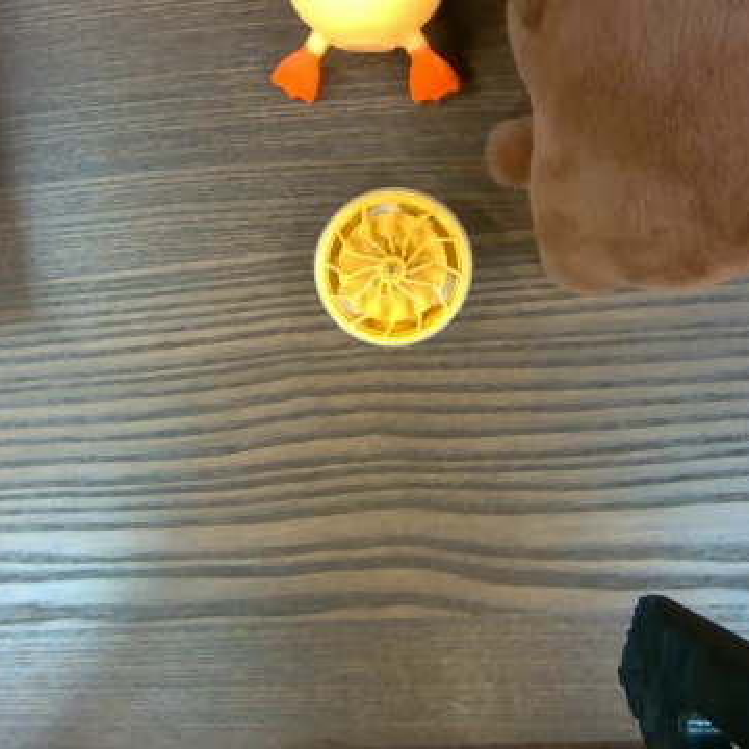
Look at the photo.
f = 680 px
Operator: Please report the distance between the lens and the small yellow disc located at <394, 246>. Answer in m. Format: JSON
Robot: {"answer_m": 0.22}
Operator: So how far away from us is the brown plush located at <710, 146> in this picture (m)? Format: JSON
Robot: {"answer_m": 0.16}
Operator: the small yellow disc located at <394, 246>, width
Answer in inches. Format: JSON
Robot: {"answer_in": 2}
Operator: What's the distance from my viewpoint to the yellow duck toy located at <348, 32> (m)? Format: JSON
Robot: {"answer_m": 0.20}
